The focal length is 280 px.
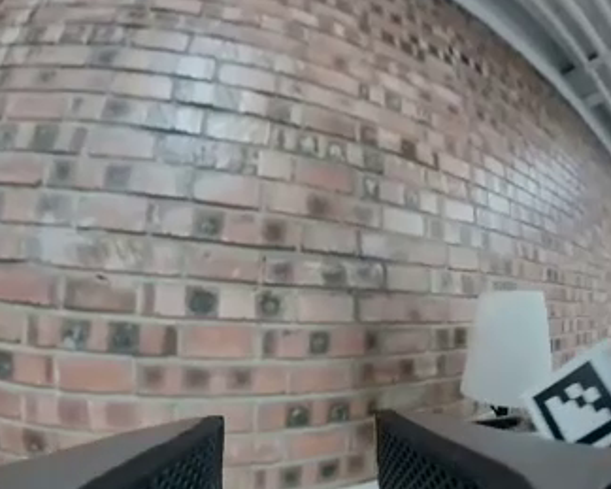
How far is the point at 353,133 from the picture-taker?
0.58 metres

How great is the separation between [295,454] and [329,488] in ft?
0.36

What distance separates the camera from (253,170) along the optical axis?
48.5cm

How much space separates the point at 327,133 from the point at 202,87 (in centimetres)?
25.1

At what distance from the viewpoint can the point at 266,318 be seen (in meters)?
0.44

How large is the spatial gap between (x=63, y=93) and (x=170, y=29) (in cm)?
24.3

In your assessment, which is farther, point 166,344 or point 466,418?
point 466,418

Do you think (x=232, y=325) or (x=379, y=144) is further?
(x=379, y=144)

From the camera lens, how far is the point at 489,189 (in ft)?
2.42

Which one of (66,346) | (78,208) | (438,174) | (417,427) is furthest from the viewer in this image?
(438,174)

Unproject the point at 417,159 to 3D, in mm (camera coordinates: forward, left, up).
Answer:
(642, -264, 204)

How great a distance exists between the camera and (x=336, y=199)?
0.54 m

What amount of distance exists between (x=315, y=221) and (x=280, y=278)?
122 mm

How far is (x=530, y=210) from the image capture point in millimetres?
826

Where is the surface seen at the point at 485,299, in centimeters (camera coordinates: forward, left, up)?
(41.9, -29.9, -8.5)

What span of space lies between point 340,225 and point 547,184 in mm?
1002

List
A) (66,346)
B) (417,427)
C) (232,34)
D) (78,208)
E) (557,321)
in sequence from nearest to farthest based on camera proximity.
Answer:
(417,427) → (66,346) → (78,208) → (232,34) → (557,321)

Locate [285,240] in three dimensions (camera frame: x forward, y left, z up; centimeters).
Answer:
(48.2, 3.4, 0.7)

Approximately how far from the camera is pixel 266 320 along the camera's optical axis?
1.456 ft

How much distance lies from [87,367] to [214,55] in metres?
0.59

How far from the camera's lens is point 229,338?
41.7 cm

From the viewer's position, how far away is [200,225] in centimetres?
43.5

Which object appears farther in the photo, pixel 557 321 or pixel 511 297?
pixel 557 321
